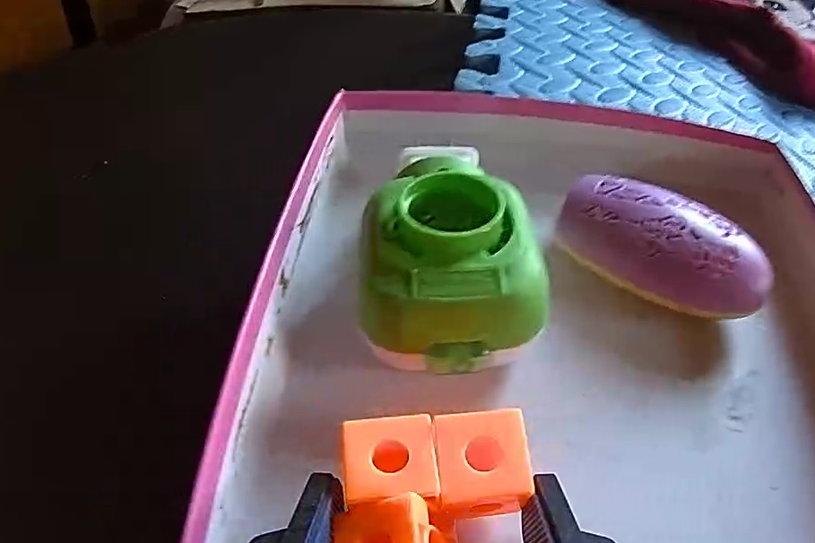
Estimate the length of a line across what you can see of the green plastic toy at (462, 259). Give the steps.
Actual span: about 4.8 cm
Edge pixels: (359, 259), (544, 259)
Apparent span = 544 - 359 = 185 px
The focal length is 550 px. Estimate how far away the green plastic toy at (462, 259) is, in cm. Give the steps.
Distance from the camera = focal length * actual span / apparent span = 550 * 4.8 / 185 = 14.3 cm
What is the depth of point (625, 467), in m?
0.139
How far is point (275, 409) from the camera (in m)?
0.146
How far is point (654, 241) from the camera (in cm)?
15.6
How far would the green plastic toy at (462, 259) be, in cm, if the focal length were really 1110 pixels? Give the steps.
Distance from the camera = focal length * actual span / apparent span = 1110 * 4.8 / 185 = 28.8 cm
